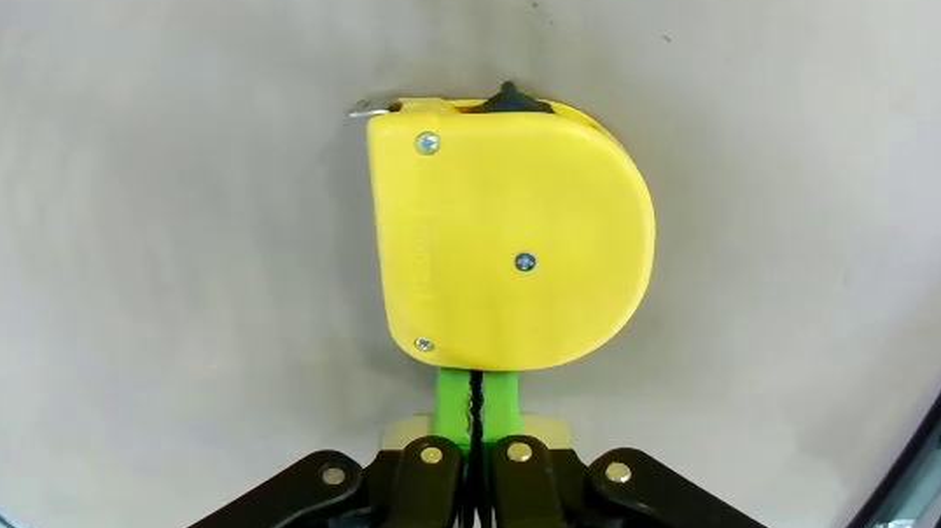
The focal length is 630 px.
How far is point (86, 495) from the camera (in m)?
0.182
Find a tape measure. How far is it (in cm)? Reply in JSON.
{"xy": [513, 231], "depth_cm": 11.2}
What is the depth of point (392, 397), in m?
0.161
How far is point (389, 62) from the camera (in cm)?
13.3
